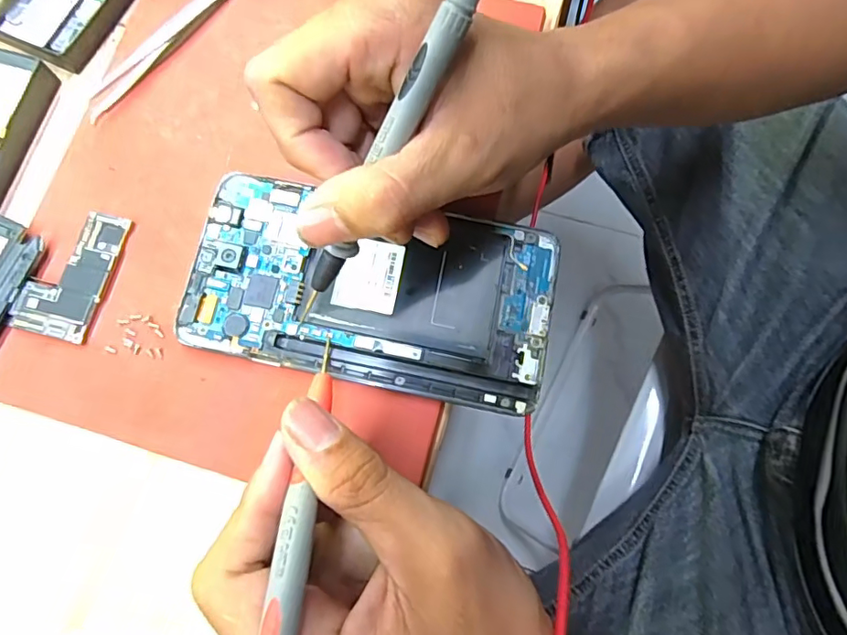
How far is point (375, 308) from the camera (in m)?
0.221
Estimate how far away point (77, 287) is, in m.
0.227
